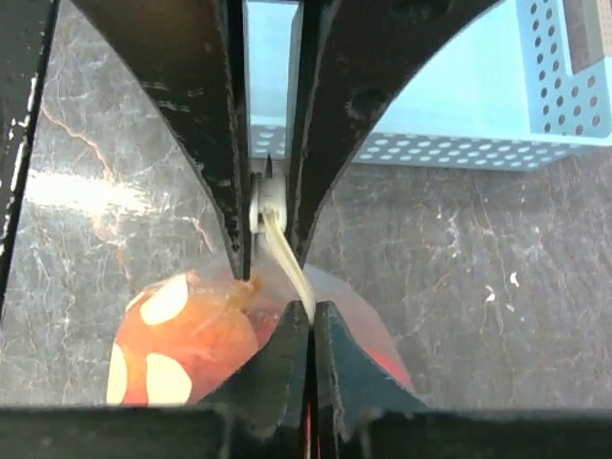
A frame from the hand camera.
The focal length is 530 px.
(1) Quick one: depth of the spot at (543, 93)? No need to be exact.
Solution: 41 cm.
(2) Find the depth of the spot at (180, 90). No need to be exact.
Solution: 9 cm.
(3) The spot at (496, 196) vs the spot at (129, 227): is the first one nearer the camera?
Solution: No.
(4) Give the depth of the spot at (240, 243) relative to the camera. No need to be exact.
Solution: 14 cm.
(5) In this picture, how far from the camera is the spot at (496, 329)? No need to be exact.
Solution: 39 cm.
(6) what is distance of the spot at (137, 55) to the camera
No need to be exact.
Solution: 8 cm.
(7) What is the true 3D distance from the spot at (496, 196) to the spot at (129, 227)? No need to be exact.
Solution: 27 cm.
